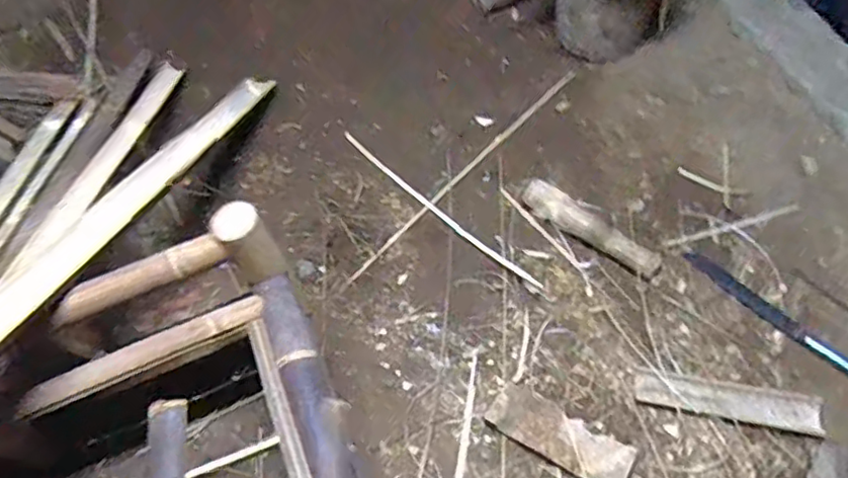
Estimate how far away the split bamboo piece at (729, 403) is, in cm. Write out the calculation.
Opposite edges: (633, 381), (822, 418)
True size: about 40.4 cm
Size in the image = sqrt((822 - 633)^2 + (418 - 381)^2) = 193 px
Focal length: about 640 px
Depth = focal length * true size / size in the image = 640 * 40.4 / 193 = 134.0 cm
